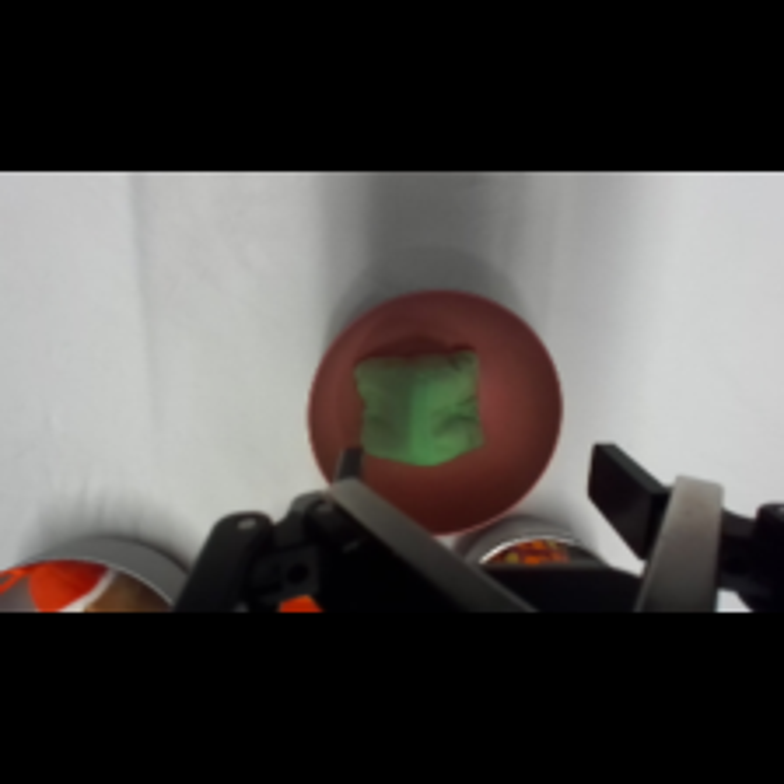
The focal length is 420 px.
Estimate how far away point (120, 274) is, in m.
0.317
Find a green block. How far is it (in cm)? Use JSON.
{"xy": [418, 407], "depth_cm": 32.3}
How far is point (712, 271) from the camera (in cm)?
33.5
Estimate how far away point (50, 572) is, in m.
0.300
